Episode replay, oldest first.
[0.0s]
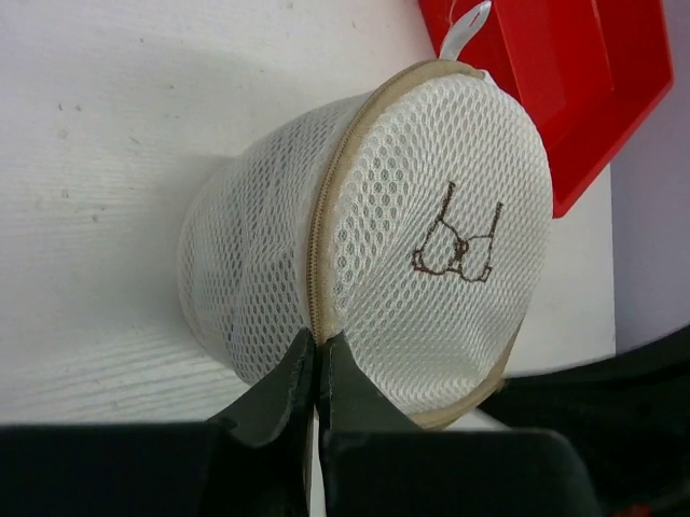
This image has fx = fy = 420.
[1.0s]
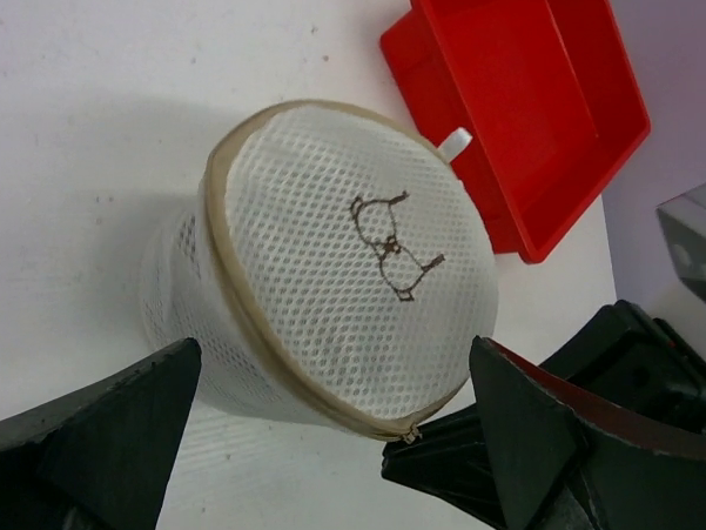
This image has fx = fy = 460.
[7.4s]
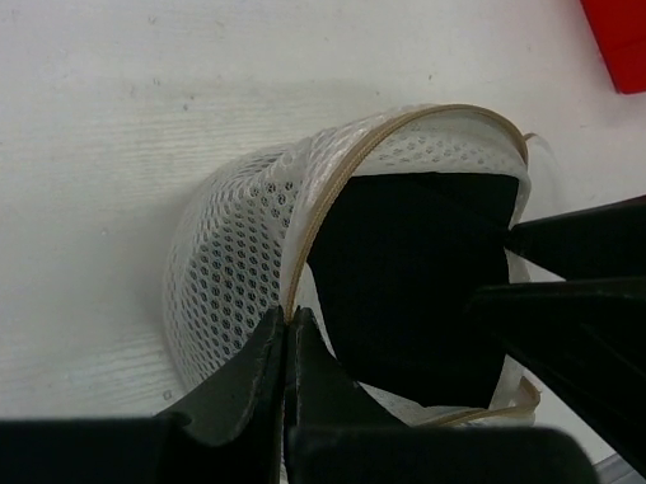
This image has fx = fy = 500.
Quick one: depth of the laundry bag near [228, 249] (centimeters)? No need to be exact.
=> Somewhere near 18 centimeters.
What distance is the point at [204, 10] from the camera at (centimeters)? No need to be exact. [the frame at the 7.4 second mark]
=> About 25 centimeters from the camera.
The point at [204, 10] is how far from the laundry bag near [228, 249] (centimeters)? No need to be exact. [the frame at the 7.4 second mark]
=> The distance is about 14 centimeters.
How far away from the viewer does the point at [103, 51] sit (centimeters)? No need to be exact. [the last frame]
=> The camera is 23 centimeters from the point at [103, 51].
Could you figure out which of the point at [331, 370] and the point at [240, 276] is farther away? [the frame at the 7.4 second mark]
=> Probably the point at [240, 276].
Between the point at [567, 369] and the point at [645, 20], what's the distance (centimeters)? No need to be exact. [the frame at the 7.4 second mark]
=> Somewhere around 33 centimeters.
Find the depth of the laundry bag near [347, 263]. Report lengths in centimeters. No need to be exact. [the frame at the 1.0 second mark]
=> It's about 20 centimeters away.
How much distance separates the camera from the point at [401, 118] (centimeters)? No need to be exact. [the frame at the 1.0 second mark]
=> I'd say 48 centimeters.
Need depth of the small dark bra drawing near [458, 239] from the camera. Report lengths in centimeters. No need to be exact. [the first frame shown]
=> 17 centimeters.
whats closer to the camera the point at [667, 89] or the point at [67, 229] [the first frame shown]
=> Going with the point at [67, 229].
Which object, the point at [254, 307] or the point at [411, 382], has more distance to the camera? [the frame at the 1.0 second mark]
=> The point at [411, 382] sits farther back.
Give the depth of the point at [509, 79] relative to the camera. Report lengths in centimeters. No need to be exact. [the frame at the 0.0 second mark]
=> It's roughly 35 centimeters from the lens.
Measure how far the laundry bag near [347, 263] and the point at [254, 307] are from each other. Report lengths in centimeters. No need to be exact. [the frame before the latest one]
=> About 5 centimeters.
